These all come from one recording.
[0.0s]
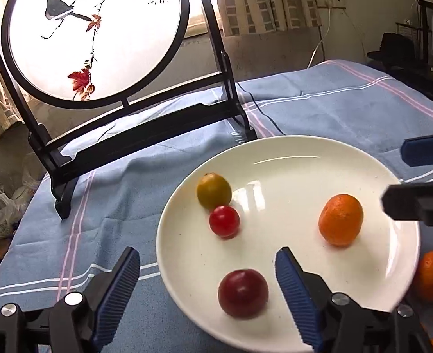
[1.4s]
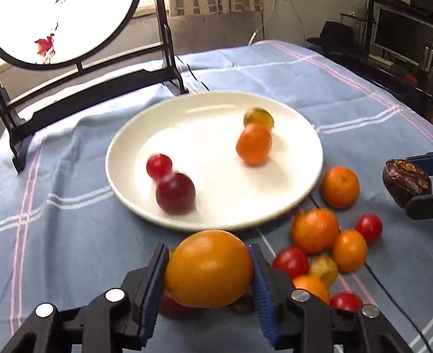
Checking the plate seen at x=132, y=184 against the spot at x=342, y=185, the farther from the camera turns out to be the plate seen at x=132, y=184.
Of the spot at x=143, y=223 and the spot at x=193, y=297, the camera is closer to the spot at x=193, y=297.
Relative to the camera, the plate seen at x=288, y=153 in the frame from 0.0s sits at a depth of 11.8 inches.
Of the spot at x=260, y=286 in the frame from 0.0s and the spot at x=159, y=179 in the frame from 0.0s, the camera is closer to the spot at x=260, y=286 in the frame from 0.0s.
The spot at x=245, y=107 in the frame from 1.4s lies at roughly 14.1 inches from the camera.
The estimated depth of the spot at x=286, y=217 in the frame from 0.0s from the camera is 9.5 inches.
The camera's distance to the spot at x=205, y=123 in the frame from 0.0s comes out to 15.9 inches.
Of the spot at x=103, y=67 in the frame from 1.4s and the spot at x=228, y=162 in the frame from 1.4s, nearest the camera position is the spot at x=228, y=162 in the frame from 1.4s.
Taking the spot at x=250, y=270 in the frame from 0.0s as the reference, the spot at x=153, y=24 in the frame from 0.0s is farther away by 5.4 inches.
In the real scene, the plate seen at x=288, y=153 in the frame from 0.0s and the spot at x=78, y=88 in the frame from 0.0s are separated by 12.7 inches, point to point.
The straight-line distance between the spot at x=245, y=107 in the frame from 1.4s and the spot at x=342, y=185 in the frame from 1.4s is 7.8 inches.
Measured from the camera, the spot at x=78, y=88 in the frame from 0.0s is 12.3 inches away.
